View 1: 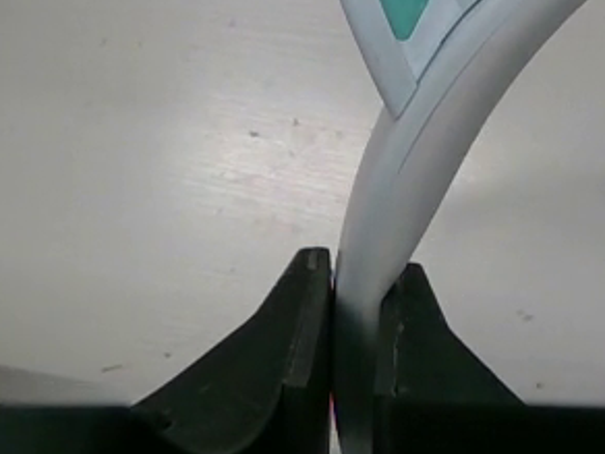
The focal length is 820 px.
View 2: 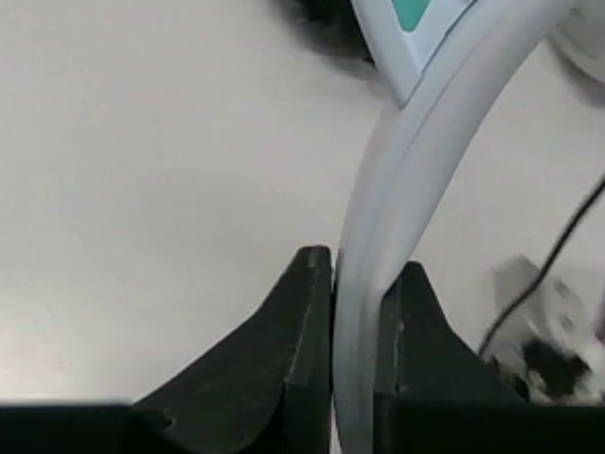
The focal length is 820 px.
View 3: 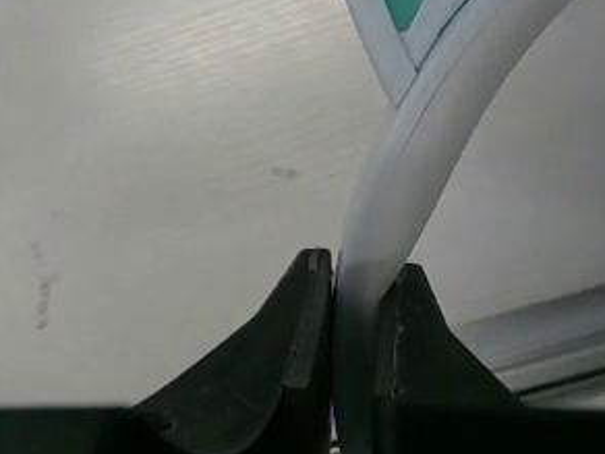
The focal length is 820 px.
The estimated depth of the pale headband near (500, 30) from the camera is 0.111 m.
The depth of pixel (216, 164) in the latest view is 0.338 m.
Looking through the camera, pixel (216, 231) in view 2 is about 0.513 m away.
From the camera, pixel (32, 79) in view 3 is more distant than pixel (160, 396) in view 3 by 0.261 m.
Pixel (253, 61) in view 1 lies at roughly 0.489 m from the camera.
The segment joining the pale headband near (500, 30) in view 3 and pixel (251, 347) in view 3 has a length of 0.055 m.
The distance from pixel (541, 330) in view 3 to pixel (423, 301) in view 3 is 0.229 m.
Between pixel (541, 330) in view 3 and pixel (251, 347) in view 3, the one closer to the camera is pixel (251, 347) in view 3.
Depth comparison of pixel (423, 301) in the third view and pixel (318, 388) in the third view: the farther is pixel (423, 301) in the third view.
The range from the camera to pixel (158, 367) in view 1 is 0.493 m.
